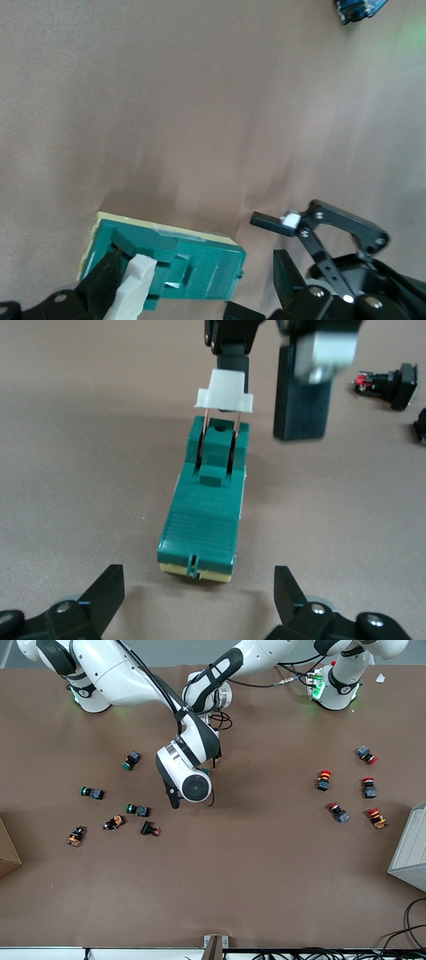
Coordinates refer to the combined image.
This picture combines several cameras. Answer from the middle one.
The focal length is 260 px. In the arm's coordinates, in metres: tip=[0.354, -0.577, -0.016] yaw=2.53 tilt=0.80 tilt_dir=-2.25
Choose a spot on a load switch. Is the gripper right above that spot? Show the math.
Load switch: pixel (203, 513)
Where the gripper would land: (199, 580)
Gap right in the picture: about 0.002 m
Gap up in the picture: about 0.028 m
Picture right, in the arm's axes = (cos(yaw), sin(yaw)) = (cos(2.53), sin(2.53)) = (-0.819, 0.574)
Picture up, in the arm's axes = (-sin(yaw), cos(yaw)) = (-0.574, -0.819)
Move = gap right * picture right + gap up * picture up = 0.002 * (-0.819, 0.574) + 0.028 * (-0.574, -0.819) = (-0.018, -0.022) m
Goal = tip + move = (0.354, -0.577) + (-0.018, -0.022) = (0.336, -0.599) m
Length of the move = sqrt((-0.018)^2 + (-0.022)^2) = 0.028 m
Lined up (within 0.02 m)? 0.028 >= 0.02, so no
